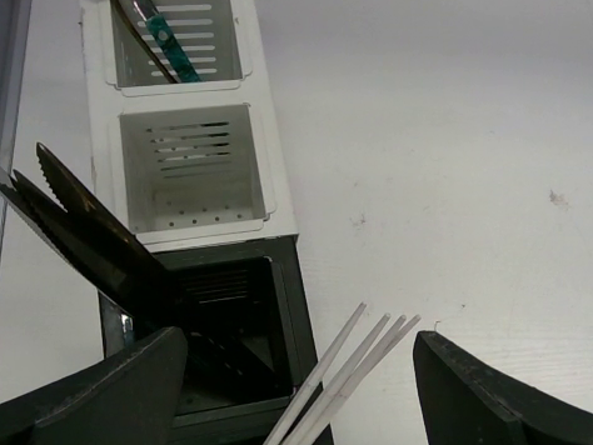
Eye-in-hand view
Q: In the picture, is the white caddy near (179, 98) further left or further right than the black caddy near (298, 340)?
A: left
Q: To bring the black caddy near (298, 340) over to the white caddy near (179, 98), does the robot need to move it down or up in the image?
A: up
